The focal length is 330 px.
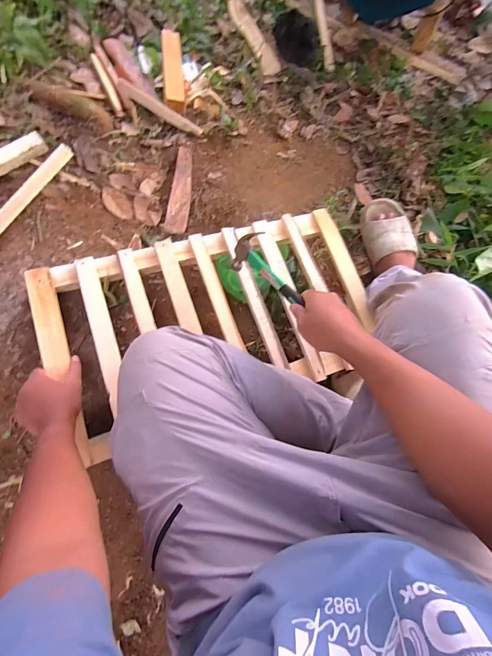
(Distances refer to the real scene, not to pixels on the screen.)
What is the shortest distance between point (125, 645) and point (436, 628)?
700 millimetres

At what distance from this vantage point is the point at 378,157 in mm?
1151

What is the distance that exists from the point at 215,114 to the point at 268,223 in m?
0.514

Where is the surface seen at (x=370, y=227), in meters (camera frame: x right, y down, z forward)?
(0.342, -0.276, 0.895)

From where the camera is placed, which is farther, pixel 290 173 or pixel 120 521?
pixel 290 173

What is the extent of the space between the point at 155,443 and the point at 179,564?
0.144 metres

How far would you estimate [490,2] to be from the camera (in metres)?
1.315

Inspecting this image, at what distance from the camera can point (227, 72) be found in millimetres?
1201

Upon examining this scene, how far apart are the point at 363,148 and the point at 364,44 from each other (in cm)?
49.8

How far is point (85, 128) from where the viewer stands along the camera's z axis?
0.840 m

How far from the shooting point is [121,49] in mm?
1030

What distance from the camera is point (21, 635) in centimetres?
25.2

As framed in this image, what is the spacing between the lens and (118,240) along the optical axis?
81.1 centimetres

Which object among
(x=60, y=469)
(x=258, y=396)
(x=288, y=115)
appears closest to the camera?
(x=60, y=469)

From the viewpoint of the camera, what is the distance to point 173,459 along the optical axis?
0.424 m

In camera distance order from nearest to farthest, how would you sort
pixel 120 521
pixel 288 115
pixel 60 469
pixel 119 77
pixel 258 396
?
pixel 60 469
pixel 258 396
pixel 120 521
pixel 119 77
pixel 288 115

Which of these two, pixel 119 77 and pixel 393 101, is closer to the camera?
pixel 119 77

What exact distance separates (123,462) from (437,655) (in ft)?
1.270

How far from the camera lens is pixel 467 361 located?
40.2 centimetres

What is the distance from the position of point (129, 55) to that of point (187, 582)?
1.353 metres

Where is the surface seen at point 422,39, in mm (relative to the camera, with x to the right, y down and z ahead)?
(685, -1120, 1268)

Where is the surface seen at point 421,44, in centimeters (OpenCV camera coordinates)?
(68.7, -111.0, 127.7)

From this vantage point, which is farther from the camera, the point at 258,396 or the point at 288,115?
the point at 288,115
